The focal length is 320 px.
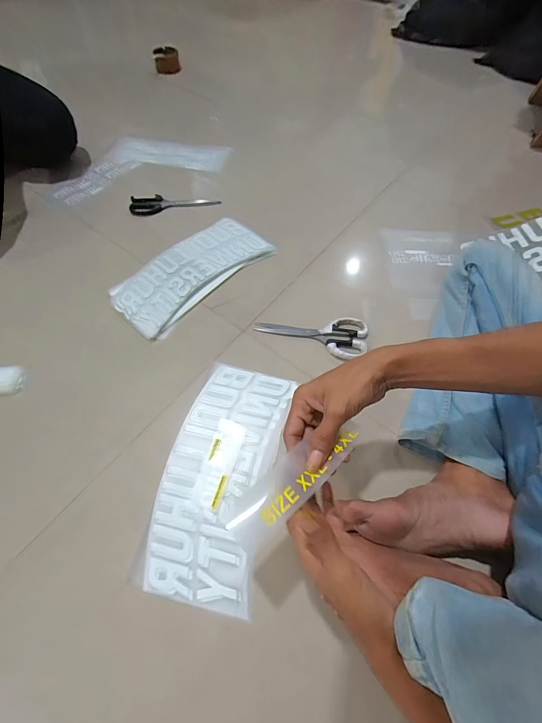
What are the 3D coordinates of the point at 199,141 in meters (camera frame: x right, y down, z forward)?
(-0.271, -0.827, 1.218)

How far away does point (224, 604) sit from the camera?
0.389m

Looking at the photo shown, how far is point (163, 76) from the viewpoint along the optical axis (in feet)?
3.729

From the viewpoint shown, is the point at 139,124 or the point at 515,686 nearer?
the point at 515,686

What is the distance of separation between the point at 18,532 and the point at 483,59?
2.043 m

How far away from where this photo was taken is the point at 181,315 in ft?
1.937

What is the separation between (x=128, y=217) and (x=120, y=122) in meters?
0.961

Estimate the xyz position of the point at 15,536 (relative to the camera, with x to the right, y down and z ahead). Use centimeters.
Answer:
(-33.9, 23.2, 42.9)

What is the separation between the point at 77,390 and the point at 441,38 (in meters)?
1.800

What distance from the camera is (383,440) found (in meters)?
0.494

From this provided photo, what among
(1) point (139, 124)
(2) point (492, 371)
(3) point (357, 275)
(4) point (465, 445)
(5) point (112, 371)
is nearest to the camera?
(2) point (492, 371)

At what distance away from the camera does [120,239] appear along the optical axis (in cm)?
70.8

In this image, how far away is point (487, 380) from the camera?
33.3 centimetres

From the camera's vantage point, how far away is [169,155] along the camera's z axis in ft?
2.877

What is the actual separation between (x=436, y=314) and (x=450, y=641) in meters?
0.510

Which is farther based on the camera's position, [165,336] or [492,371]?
[165,336]

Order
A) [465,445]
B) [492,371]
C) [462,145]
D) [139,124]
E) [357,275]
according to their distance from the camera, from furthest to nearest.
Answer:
[139,124] → [462,145] → [357,275] → [465,445] → [492,371]

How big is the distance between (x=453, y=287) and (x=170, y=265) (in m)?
0.525

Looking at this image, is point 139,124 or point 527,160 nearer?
point 527,160

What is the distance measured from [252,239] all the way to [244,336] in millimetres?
234

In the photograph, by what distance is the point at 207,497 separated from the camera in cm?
44.5

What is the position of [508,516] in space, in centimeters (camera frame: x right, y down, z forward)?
(28.1, 18.3, 38.2)

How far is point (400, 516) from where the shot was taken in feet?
1.249
